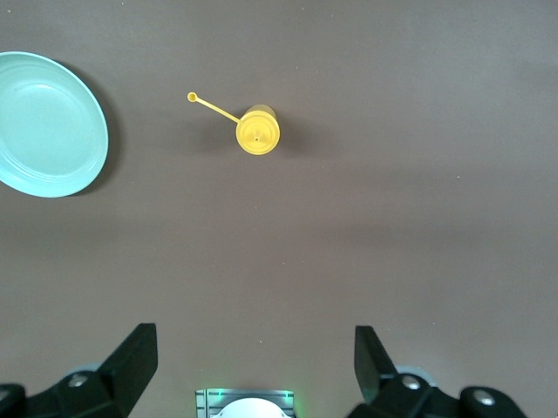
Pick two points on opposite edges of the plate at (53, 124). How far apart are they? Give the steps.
True span ≈ 19.3 cm
Opposite edges: (54, 62), (54, 197)
Apparent span = 197 − 62 = 135 px
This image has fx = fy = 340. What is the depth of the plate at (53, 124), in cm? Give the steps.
Distance = focal length × true span / apparent span = 340 × 19.3 / 135 = 48.6 cm
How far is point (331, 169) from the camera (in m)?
0.528
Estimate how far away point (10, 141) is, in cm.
49.0
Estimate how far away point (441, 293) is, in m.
0.609
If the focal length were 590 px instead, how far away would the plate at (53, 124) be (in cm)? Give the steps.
Distance = focal length × true span / apparent span = 590 × 19.3 / 135 = 84.3 cm
